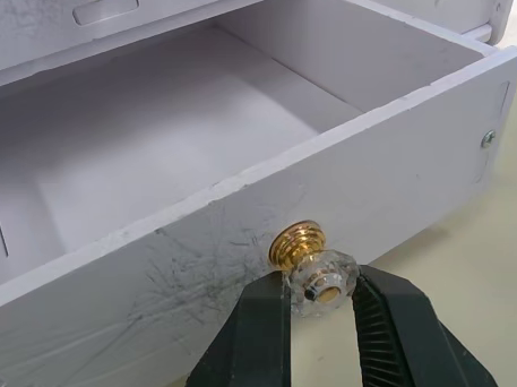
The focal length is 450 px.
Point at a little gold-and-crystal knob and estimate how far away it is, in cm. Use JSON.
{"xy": [321, 276], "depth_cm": 9.2}
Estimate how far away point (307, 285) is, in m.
0.092
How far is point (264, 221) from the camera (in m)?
0.089
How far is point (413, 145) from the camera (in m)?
0.103
